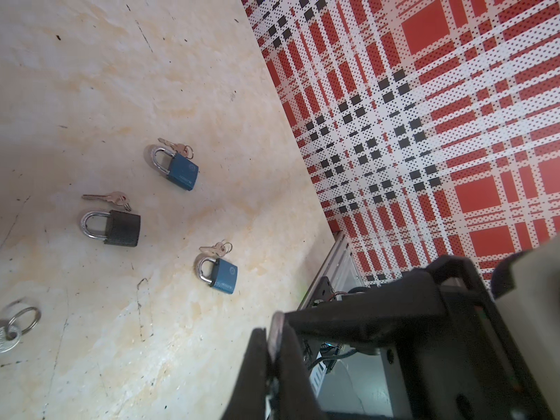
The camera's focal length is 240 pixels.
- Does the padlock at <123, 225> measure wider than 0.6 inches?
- yes
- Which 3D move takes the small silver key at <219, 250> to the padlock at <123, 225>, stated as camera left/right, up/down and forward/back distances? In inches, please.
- left 3.0 inches / up 1.6 inches / back 3.9 inches
